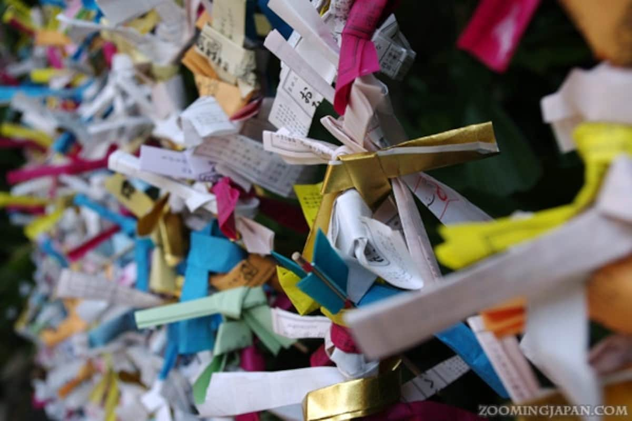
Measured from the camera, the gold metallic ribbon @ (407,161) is 42.8 cm away.
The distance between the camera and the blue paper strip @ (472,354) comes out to 42.7 cm.
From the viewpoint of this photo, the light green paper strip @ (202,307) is 53.8 cm away.
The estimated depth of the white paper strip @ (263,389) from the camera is 47.3 cm.
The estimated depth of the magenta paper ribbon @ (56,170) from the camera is 67.6 cm.
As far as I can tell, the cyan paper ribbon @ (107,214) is 69.7 cm from the camera.
